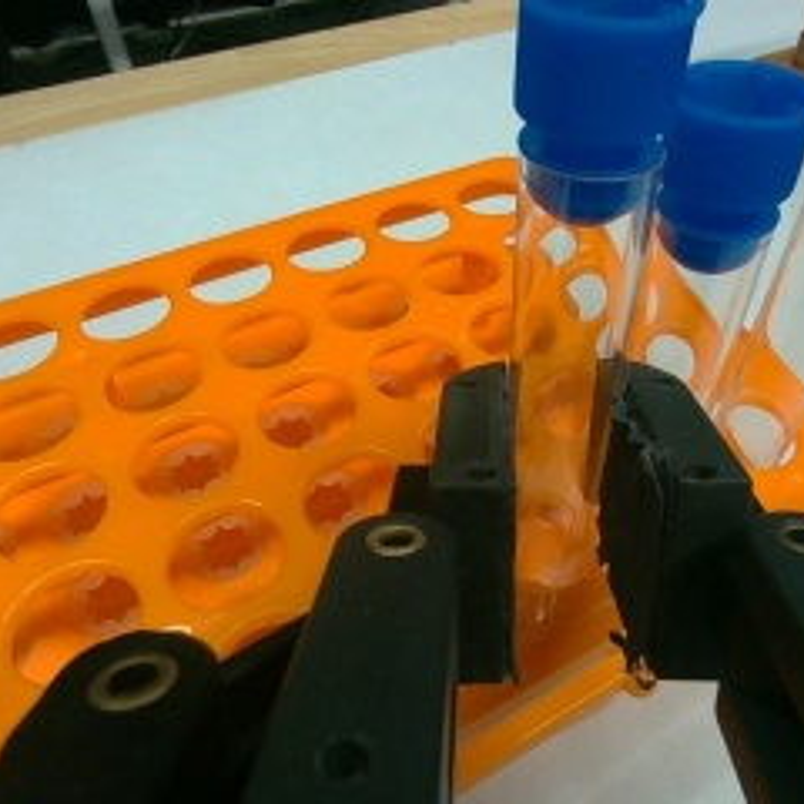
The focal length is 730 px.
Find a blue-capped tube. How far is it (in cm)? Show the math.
Pixel: (748, 108)
Edge pixels: (657, 363), (764, 63)
Size in pixels = sqrt((764 - 657)^2 + (363 - 63)^2) = 319 px
Actual size ≈ 3.5 cm
Depth = focal length * actual size / size in pixels = 730 * 3.5 / 319 = 8.0 cm
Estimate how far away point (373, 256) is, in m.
0.166
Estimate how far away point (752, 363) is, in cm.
11.9
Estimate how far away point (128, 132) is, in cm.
29.9
